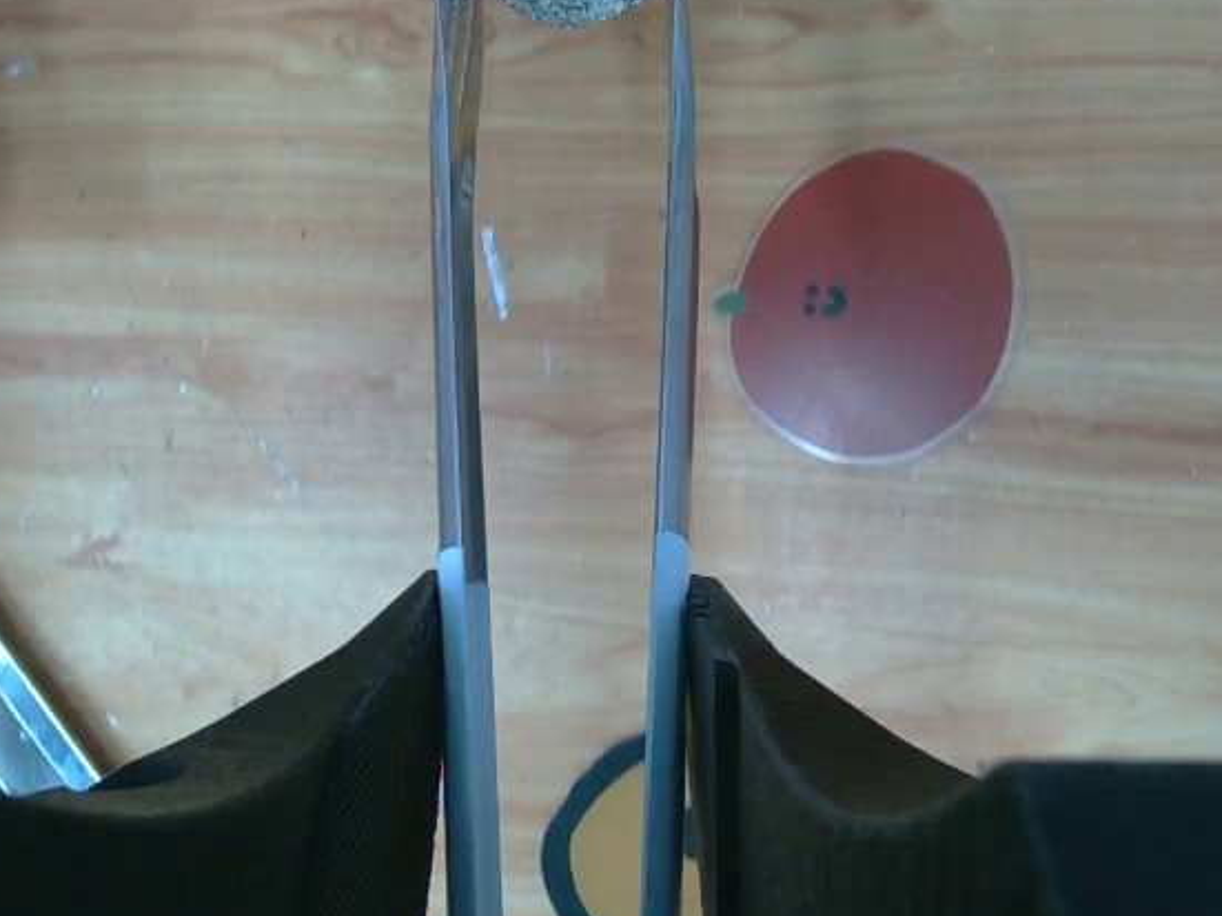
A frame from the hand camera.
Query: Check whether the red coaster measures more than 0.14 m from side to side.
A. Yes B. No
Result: B
